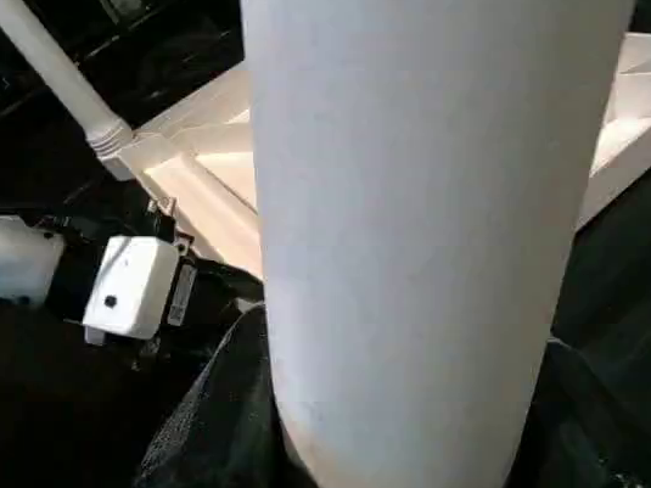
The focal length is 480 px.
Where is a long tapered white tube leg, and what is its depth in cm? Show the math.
Position in the image: (84, 96)
Opposite edges: (49, 87), (75, 66)
Apparent size = √((75 − 49)² + (87 − 66)²) = 33 px
Real size ≈ 3.8 cm
Distance from the camera = focal length × real size / apparent size = 480 × 3.8 / 33 = 55.3 cm
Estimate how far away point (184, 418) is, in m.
0.063
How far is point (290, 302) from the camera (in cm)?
6.0
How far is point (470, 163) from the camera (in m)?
0.046
